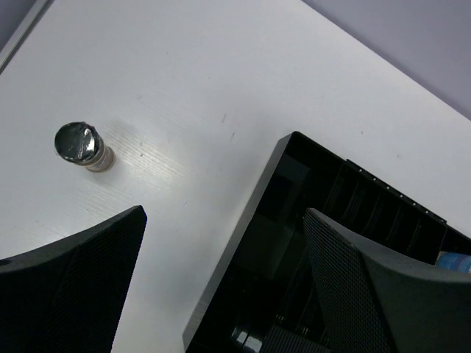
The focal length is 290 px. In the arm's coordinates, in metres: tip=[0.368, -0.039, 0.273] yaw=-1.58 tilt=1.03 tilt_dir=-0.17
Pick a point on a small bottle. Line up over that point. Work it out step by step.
Small bottle: pixel (79, 143)
Spot straight below the gripper: (183, 213)
Error right in the picture ≈ -0.111 m
Error up in the picture ≈ 0.066 m
Picture right, in the arm's axes = (cos(yaw), sin(yaw)) = (cos(-1.58), sin(-1.58)) = (-0.009, -1.000)
Picture up, in the arm's axes = (-sin(yaw), cos(yaw)) = (1.000, -0.009)
Move = error right * picture right + error up * picture up = -0.111 * (-0.009, -1.000) + 0.066 * (1.000, -0.009) = (0.067, 0.110) m
Target = tip + move = (0.368, -0.039) + (0.067, 0.110) = (0.435, 0.071) m
Length of the move = sqrt(0.067^2 + 0.110^2) = 0.129 m
Lined up already (within 0.02 m)? 0.129 >= 0.02, so no
